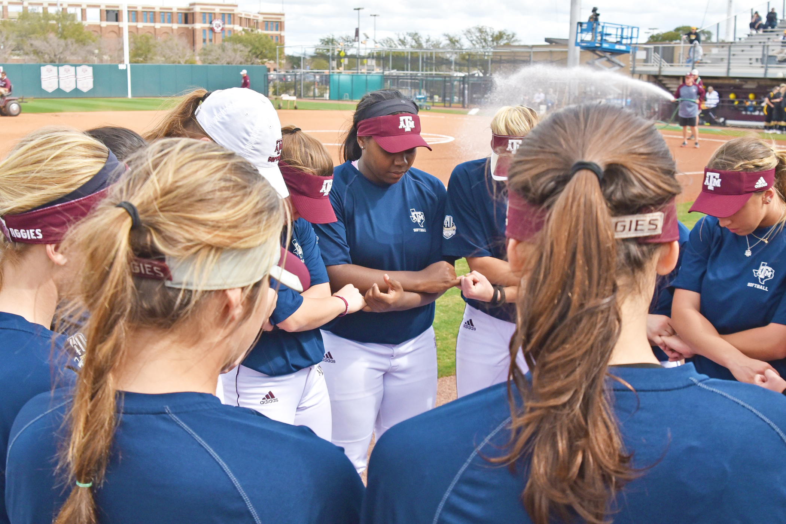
Q: Measure how much further back the softball player at (383, 272) is relative to the white baseball cap at (246, 130). Give it in m.
A: Around 0.46 meters
Q: What's the distance to the navy blue t-shirt at (384, 243) from the camera position (m)?
A: Around 2.52 meters
Q: Figure out the depth difference between the spot at pixel (694, 258) and the closer spot at pixel (218, 421)
Give it in m.
A: Around 0.90 meters
Q: Range to the spot at pixel (550, 286) (m)?
A: Around 1.35 meters
Q: Where along the depth axis is the spot at pixel (570, 298), counting from the camera (m)?
A: Around 1.36 meters
